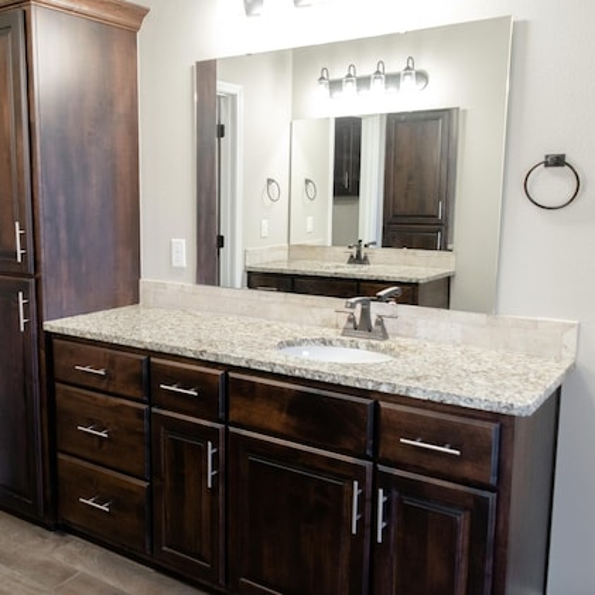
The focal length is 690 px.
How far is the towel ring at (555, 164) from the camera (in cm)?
201.0
